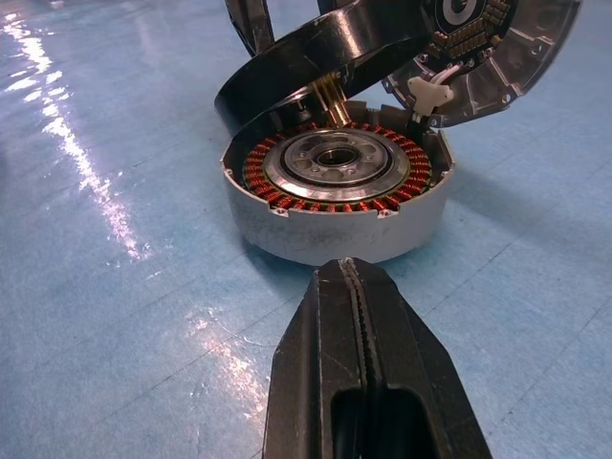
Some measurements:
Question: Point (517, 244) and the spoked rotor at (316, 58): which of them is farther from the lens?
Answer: Point (517, 244)

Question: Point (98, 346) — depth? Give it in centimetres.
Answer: Roughly 13.7 cm

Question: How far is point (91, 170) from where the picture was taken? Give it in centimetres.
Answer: Roughly 22.8 cm

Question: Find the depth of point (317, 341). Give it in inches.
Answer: Roughly 2.6 in

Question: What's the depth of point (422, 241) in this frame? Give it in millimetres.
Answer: Roughly 146 mm

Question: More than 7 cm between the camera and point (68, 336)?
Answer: Yes

